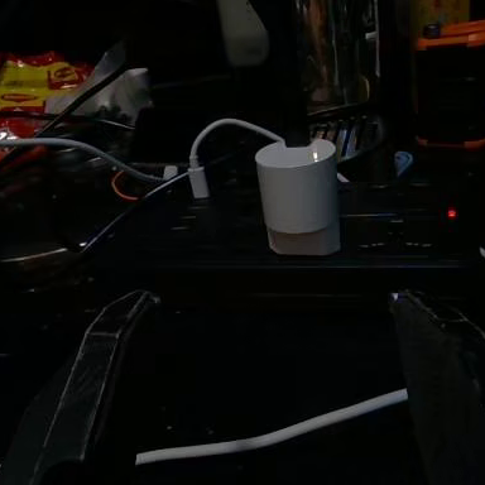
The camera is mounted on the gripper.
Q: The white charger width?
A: about 0.034 m
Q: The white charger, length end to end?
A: about 0.050 m
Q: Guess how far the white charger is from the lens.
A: about 0.216 m
